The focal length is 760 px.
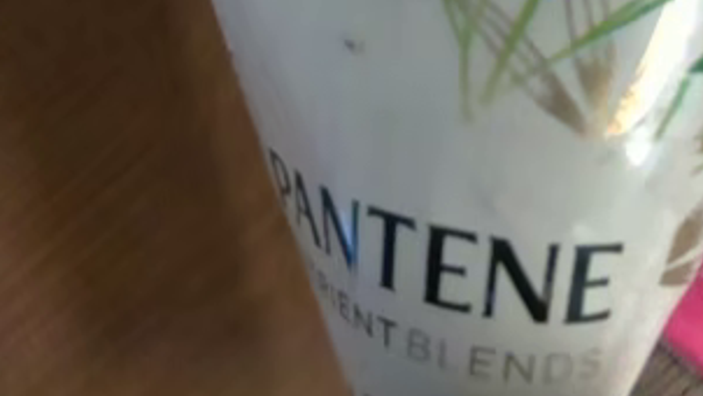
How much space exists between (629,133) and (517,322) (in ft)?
0.054

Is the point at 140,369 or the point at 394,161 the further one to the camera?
the point at 140,369

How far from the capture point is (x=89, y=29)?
0.260 meters

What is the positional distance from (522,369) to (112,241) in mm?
224

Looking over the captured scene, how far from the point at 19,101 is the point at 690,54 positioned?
25.1 cm

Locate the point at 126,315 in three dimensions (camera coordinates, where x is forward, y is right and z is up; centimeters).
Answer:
(26.2, -7.3, -3.9)

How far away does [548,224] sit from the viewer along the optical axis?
5.4 cm

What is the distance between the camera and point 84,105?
10.29 inches

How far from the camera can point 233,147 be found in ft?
0.842

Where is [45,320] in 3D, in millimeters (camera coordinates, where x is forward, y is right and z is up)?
(266, -100, -40)

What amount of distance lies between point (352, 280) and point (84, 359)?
0.740 feet

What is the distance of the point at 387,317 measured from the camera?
6.1 cm

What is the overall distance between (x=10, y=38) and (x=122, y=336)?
105mm

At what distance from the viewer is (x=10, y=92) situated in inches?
10.39

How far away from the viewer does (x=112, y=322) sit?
0.263 m

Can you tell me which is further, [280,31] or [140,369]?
[140,369]

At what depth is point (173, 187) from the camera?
0.259 meters

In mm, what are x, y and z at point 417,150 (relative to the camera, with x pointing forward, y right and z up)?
(55, 5, 3)

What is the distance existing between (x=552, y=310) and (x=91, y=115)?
9.10 inches

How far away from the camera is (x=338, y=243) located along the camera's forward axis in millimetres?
61

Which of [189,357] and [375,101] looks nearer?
[375,101]
